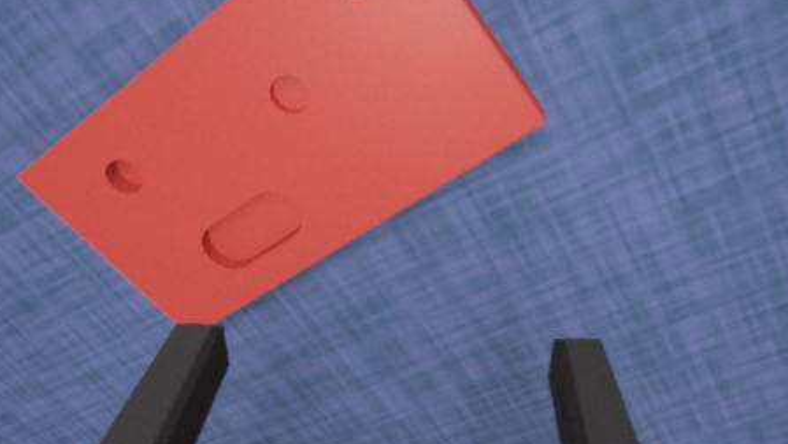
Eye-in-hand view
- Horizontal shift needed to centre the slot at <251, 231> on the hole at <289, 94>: 4.8 cm
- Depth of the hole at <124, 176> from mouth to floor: 0.6 cm
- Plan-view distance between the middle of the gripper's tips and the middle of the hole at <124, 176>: 8.8 cm
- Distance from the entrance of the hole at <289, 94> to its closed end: 0.3 cm
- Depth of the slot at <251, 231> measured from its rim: 0.5 cm
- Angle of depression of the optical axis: 58°
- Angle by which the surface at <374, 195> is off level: 0°
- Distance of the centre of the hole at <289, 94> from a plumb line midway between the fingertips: 5.6 cm
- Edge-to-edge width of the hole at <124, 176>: 1.1 cm
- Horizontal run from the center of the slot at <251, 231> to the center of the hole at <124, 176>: 4.1 cm
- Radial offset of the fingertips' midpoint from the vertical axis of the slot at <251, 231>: 5.0 cm
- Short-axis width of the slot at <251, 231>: 1.7 cm
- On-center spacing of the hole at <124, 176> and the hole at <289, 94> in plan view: 6.0 cm
